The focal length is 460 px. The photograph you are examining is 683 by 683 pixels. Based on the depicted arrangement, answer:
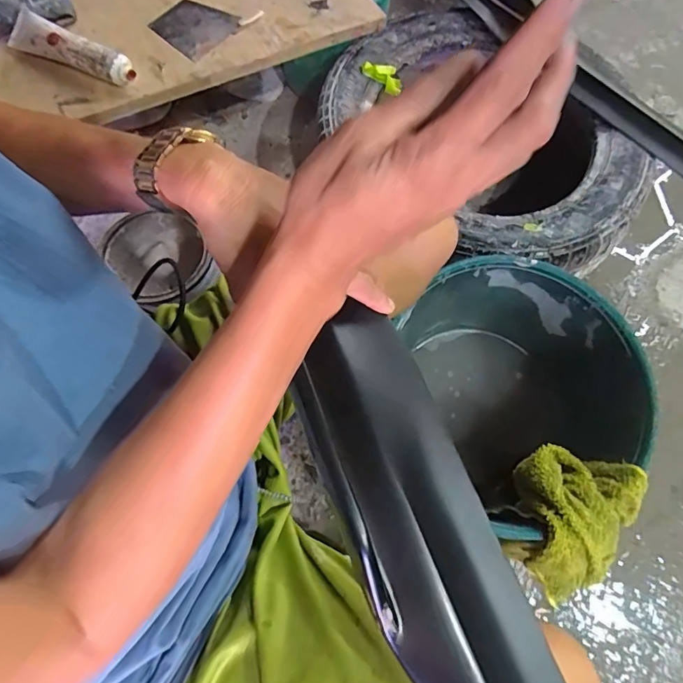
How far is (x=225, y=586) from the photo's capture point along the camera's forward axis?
1.368 feet

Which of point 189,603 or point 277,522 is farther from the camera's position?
point 277,522

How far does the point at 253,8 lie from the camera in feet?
2.017

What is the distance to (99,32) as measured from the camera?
59.1cm

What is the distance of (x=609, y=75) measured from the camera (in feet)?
2.512

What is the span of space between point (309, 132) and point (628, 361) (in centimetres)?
81.7

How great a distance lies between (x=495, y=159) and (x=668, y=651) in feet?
2.718

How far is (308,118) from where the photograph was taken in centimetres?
103.1

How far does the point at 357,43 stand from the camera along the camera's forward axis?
2.645 ft

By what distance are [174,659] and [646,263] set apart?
96.8 cm

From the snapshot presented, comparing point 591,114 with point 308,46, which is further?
point 591,114

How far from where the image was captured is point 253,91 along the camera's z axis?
102.3 centimetres

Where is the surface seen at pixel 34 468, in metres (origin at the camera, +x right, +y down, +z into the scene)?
(-0.164, 0.065, 0.278)

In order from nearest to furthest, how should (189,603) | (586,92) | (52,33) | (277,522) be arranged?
1. (189,603)
2. (277,522)
3. (52,33)
4. (586,92)

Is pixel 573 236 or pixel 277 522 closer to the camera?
pixel 277 522

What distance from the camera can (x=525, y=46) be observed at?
6.21 inches

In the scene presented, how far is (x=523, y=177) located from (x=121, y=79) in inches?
33.84

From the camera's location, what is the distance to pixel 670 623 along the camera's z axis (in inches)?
27.47

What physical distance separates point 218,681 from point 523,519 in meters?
0.309

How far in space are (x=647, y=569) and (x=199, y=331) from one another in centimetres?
75.6

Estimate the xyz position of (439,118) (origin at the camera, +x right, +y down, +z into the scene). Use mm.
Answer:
(41, -92, 175)

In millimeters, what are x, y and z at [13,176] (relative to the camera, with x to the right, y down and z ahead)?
(-200, -105, 293)

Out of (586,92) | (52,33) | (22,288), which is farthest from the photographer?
(586,92)
